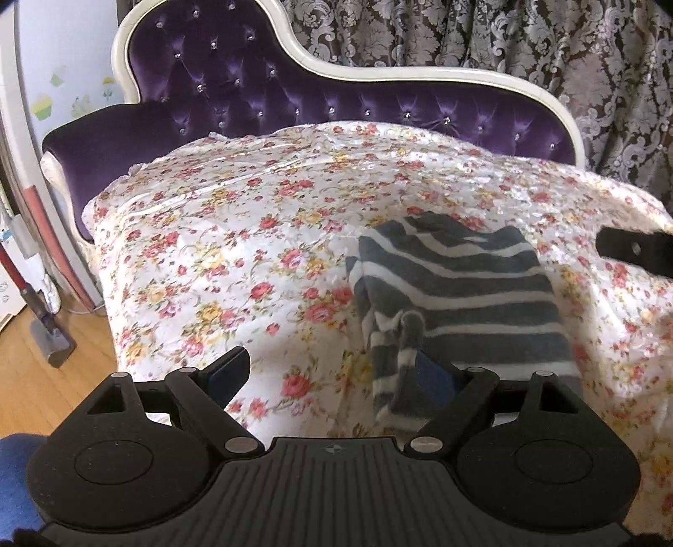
Which one is closer to the lens, the bedspread @ (236, 252) or the folded garment @ (458, 294), in this image? The folded garment
Estimate the distance from the camera to the spot at pixel (213, 249). A rough figure will do. 36 cm
Find the distance between the spot at pixel (292, 135) and the camera. A rough figure will do. 69 cm
Say the depth of the spot at pixel (345, 400). A rough figure will do. 22 cm
quick q: the spot at pixel (190, 438) farther from cam than the spot at pixel (475, 269)? Yes or no? No
What distance is the spot at pixel (225, 200) from the camera at? A rough figure will do. 43 cm
So how far away from us is the spot at pixel (371, 405) in this picture? A rough figure will do. 21 cm
What distance is there between the folded garment @ (458, 294) and the bedspread @ (236, 252)? A rough figure will do. 25 cm
